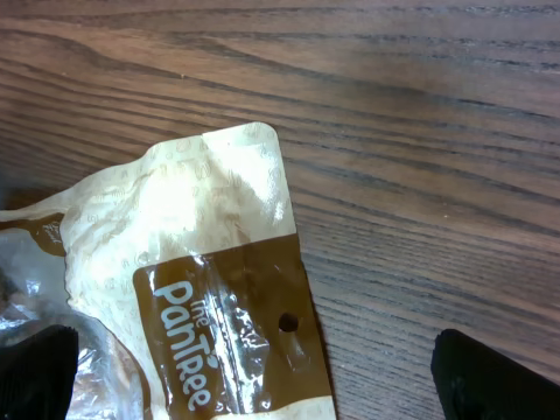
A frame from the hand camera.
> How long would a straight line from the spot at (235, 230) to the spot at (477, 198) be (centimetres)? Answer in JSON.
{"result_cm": 8}
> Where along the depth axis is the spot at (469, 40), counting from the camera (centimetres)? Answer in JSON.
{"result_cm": 12}
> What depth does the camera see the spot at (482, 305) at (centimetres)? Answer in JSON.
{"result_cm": 13}
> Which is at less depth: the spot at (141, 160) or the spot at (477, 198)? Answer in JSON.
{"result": "spot at (477, 198)"}
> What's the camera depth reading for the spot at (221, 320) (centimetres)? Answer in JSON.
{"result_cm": 15}
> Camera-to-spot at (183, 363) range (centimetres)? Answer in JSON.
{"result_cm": 14}
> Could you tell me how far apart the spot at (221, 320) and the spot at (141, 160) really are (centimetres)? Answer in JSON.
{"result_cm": 7}
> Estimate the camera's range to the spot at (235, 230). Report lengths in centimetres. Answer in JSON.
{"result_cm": 15}
